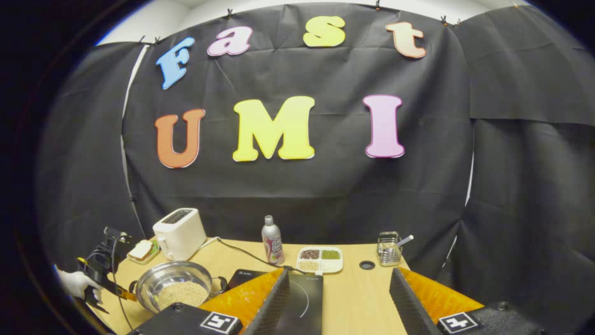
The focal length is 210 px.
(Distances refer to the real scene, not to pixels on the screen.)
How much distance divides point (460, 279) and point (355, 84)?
1136mm

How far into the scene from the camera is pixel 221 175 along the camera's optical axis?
0.87 metres

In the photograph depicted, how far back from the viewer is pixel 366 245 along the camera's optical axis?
2.307 feet

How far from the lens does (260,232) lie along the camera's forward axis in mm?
878

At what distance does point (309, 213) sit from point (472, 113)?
2.933ft

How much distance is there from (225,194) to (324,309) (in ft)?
2.19

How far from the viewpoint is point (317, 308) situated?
1.206 ft

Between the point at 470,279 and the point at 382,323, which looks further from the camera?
the point at 470,279

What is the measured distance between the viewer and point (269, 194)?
2.795 ft

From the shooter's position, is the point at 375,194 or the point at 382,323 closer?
the point at 382,323

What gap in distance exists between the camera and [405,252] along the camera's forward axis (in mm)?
794

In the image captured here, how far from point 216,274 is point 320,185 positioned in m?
0.56

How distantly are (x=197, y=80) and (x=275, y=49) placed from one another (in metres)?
0.41

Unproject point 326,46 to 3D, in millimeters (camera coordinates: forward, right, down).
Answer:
(779, 94, -637)

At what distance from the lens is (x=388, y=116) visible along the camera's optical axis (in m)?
0.73

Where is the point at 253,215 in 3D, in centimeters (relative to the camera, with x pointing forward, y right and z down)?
(87.2, -19.9, 23.0)

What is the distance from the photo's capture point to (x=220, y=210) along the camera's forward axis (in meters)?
0.89

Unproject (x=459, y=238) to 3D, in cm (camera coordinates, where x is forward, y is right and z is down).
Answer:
(68.3, 74.9, 35.9)

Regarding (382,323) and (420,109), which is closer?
(382,323)

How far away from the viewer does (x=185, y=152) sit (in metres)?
0.89

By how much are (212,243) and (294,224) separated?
39.3cm
